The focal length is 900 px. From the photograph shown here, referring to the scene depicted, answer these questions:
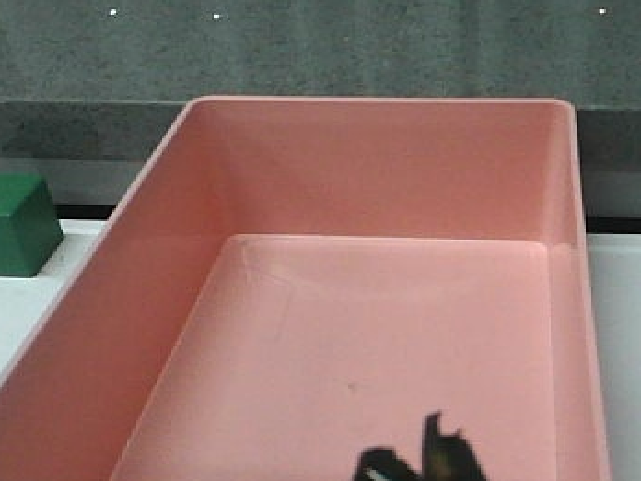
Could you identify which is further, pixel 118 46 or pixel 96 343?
pixel 118 46

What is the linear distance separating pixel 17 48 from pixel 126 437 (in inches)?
13.38

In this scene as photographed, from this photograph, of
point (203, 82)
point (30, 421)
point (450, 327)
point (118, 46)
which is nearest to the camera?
point (30, 421)

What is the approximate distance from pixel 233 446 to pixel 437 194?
21.4 centimetres

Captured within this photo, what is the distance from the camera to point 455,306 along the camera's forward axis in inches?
21.34

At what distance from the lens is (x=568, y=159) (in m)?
0.496

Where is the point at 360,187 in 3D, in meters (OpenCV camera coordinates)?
(0.026, -0.035, 0.589)

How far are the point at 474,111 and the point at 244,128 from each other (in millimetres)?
145

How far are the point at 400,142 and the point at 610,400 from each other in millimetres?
203

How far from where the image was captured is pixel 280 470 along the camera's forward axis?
0.449 metres

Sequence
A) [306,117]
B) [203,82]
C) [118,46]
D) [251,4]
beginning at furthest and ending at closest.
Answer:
[251,4] → [118,46] → [203,82] → [306,117]

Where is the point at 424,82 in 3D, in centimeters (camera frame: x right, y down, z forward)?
(7.0, -10.6, 60.5)

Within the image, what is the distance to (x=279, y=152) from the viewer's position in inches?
23.02

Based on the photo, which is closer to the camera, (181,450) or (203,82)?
(181,450)

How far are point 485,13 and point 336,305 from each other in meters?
0.279

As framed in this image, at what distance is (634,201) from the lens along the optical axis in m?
0.597

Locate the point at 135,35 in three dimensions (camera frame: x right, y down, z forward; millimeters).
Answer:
(-135, -150, 691)

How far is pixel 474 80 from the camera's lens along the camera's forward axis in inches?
23.71

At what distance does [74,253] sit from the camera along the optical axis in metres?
0.632

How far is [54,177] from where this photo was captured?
26.17 inches

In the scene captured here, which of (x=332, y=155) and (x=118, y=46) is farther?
(x=118, y=46)

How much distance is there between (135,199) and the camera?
1.605ft

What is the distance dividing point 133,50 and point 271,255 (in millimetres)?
188
